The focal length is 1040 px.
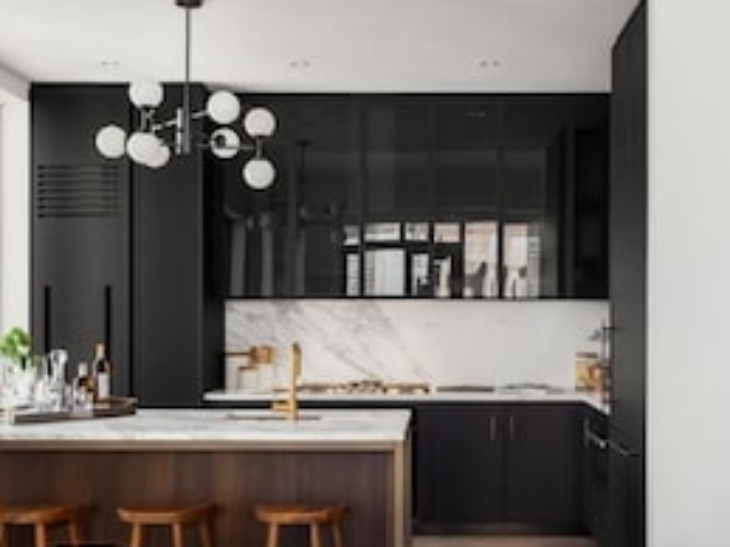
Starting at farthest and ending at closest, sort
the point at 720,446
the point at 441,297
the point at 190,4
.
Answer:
the point at 441,297
the point at 190,4
the point at 720,446

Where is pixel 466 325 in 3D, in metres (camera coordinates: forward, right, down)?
(6.93, 0.68, 0.35)

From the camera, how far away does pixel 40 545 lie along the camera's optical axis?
4189mm

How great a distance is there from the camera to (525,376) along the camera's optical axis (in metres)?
6.89

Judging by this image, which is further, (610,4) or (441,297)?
(441,297)

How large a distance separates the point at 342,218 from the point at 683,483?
124 inches

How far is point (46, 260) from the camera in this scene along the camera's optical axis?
21.3ft

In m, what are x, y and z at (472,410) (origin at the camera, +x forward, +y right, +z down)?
(6.31, 0.66, 0.84)

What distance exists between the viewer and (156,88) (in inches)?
169

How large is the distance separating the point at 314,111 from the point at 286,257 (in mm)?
936

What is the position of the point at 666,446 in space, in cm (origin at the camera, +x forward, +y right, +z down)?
(409, 121, 70)

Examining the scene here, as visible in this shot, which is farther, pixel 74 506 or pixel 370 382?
pixel 370 382

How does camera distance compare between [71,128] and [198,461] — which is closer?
[198,461]

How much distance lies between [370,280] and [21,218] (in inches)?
84.3

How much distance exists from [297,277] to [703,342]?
3.11 meters

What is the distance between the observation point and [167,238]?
6475mm

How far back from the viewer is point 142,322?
6.46 m

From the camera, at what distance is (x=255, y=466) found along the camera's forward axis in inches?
173

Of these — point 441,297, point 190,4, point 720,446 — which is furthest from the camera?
point 441,297

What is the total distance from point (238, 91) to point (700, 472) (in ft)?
12.8

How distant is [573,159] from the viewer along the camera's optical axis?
6488 millimetres

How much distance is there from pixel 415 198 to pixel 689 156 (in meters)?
2.65

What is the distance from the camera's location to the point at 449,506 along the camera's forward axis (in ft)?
20.6
